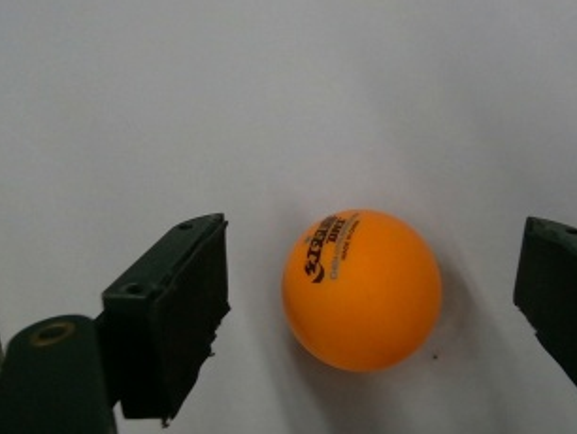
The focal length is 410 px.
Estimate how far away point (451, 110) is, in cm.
13.9
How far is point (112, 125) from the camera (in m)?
0.15
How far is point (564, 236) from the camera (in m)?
0.08
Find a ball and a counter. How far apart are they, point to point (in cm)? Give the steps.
Ball: at (361, 287), depth ≈ 9.2 cm
Counter: at (404, 95), depth ≈ 14.2 cm
Gap across the image ≈ 6.0 cm
Depth gap = 14.2 - 9.2 = 5.0 cm
Distance = √(gap across the image² + depth gap²) = √(6.0² + 5.0²) = 7.8 cm
